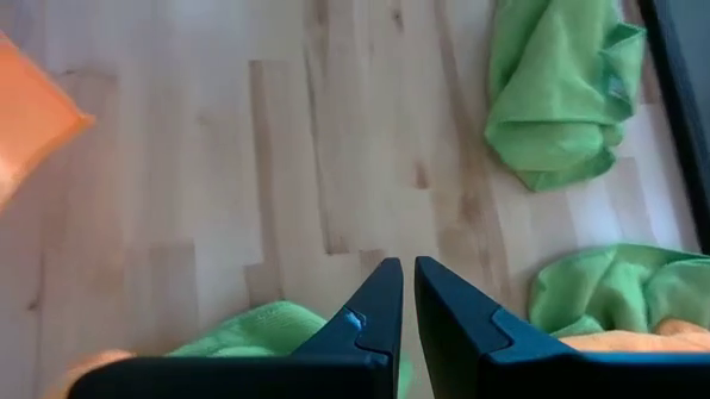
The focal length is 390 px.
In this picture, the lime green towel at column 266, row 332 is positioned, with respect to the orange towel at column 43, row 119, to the right.
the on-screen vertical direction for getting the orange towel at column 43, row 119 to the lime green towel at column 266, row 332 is down
